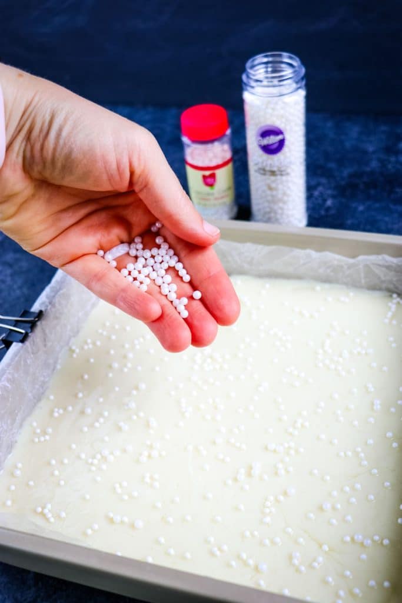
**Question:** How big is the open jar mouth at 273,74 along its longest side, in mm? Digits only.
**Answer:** 44

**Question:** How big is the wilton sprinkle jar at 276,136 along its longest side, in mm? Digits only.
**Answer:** 121

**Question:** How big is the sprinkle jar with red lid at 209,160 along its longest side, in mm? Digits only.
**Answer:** 82

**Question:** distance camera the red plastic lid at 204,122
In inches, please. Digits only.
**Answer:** 28

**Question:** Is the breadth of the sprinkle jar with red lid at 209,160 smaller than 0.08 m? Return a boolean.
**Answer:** True

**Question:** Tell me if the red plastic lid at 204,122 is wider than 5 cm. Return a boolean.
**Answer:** False

